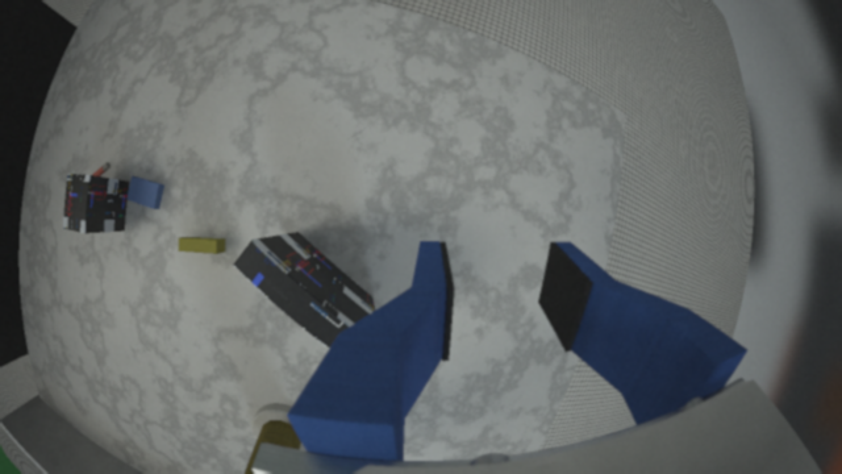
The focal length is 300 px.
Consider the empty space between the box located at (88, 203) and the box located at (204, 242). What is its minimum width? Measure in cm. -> 12.4 centimetres
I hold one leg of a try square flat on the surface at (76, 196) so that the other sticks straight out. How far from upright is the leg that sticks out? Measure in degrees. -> 0 deg
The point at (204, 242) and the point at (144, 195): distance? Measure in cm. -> 12.8 centimetres
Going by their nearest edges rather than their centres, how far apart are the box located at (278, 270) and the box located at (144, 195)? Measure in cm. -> 19.8 centimetres
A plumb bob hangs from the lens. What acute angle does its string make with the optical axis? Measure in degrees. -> 12 deg
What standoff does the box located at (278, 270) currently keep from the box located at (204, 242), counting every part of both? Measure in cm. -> 8.2 centimetres
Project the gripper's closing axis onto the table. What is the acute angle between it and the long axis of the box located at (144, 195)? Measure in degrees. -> 15 deg
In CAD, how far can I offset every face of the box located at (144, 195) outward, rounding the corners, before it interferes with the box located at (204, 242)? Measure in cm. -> 6.2 centimetres
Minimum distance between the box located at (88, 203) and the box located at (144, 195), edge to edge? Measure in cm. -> 1.1 centimetres
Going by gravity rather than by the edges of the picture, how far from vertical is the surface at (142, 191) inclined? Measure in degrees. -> 90 deg
